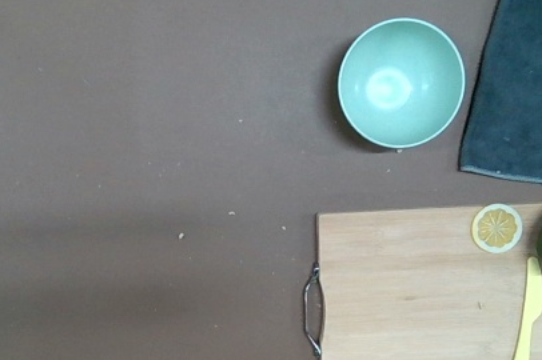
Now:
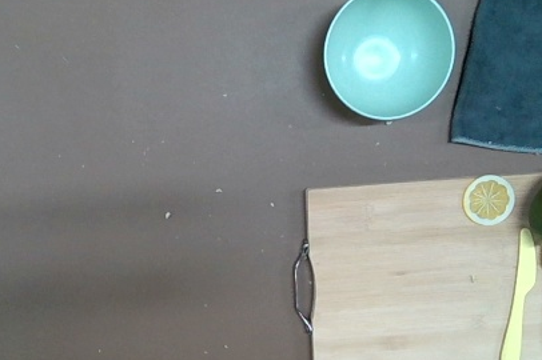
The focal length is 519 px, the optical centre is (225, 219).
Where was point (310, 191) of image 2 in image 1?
[321, 215]
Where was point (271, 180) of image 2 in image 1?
[283, 204]
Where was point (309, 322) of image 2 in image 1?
[317, 345]
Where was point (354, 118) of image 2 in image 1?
[366, 145]
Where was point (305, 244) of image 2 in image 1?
[315, 268]
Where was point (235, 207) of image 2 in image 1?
[248, 229]
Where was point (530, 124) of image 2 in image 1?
[538, 155]
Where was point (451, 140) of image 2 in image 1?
[461, 169]
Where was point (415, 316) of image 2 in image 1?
[423, 341]
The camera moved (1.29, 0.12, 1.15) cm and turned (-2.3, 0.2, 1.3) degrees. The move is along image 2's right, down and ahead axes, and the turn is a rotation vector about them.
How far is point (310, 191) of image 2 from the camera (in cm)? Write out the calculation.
Same point in image 1: (321, 215)
Lens distortion: small
Corrected for the turn = (321, 215) rotated by (2.3, -0.2, -1.3) degrees = (319, 192)
Disparity in x = 319 - 310 = 9 px, too small to triangulate
Estimated depth ~ 58.9 cm
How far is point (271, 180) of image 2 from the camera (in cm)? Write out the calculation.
Same point in image 1: (283, 204)
Lens distortion: small
Corrected for the turn = (283, 204) rotated by (2.3, -0.2, -1.3) degrees = (281, 182)
Disparity in x = 281 - 271 = 10 px
Pixels from centre = 281 - 225 = 56 px
Depth = (focal length * move right - pixels from centre * move ahead) / disparity = (519 * 1.29 - 56 * 1.15) / 10 = (669.51 - 64.4) / 10 = 605.11 / 10 = 60.5 cm
